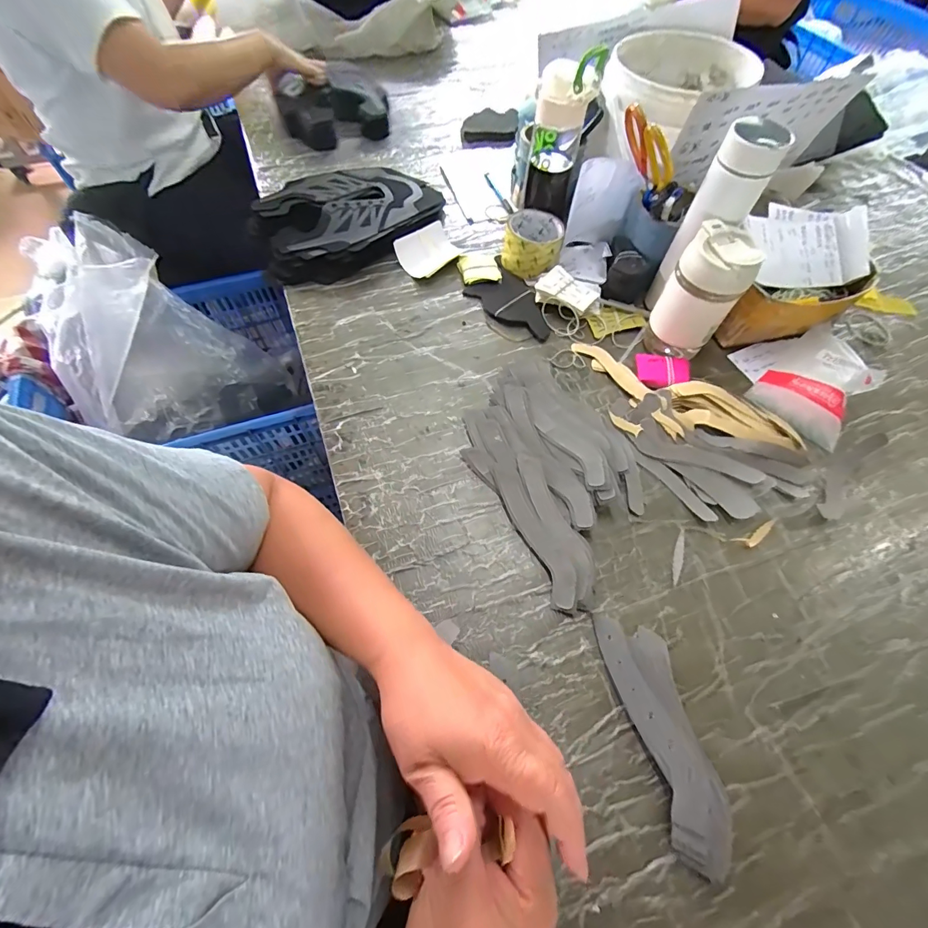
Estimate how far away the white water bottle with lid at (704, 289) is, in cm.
52.8
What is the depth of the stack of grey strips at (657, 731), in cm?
36.3
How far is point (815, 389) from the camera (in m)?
0.53
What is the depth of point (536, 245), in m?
0.62
